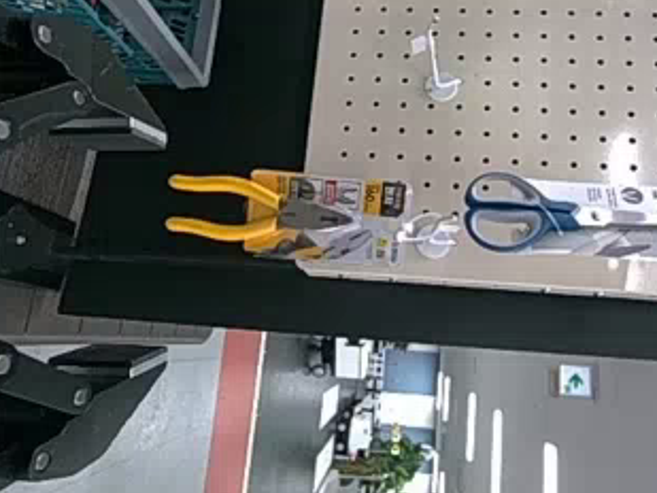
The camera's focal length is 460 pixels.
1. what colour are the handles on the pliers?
yellow
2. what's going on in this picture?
a sideways view of a pegboard display with packaged hand tools hanging on hooks, with black gripper fingers at the edge and an office-like room in the background.
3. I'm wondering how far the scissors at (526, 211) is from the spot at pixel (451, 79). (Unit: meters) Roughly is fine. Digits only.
0.2
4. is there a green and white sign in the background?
yes, there's a green and white sign in the background.
